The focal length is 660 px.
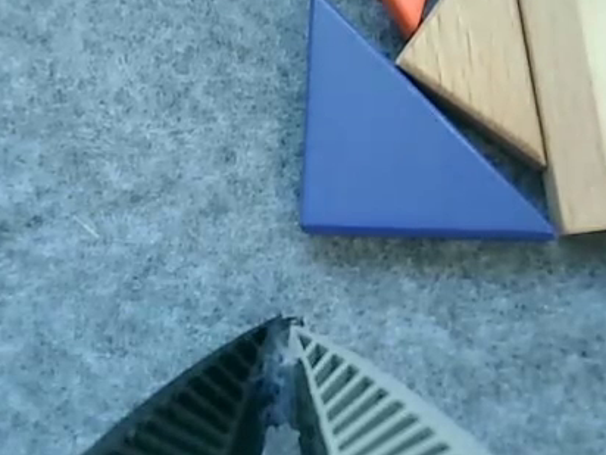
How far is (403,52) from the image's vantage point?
0.121 m

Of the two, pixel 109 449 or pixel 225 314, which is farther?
pixel 225 314

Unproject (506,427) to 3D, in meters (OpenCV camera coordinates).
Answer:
(0.039, 0.038, 0.125)

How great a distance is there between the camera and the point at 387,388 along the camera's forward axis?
3.97 inches

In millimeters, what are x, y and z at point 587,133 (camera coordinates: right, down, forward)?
(51, -17, 117)

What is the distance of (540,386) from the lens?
0.407 ft

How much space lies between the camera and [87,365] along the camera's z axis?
0.135m

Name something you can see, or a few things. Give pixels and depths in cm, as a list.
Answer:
- blue triangle [383,161]: 12.0 cm

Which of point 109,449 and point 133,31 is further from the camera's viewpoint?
point 133,31

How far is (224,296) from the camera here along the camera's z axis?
132 millimetres

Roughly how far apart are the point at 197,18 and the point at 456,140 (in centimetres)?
5.8

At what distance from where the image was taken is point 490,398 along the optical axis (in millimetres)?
125

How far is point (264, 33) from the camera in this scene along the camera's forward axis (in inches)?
5.24

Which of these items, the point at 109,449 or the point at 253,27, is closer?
the point at 109,449

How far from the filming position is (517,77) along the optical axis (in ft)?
0.390

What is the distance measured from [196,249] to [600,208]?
7.6 cm

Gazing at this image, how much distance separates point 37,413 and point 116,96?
0.216ft
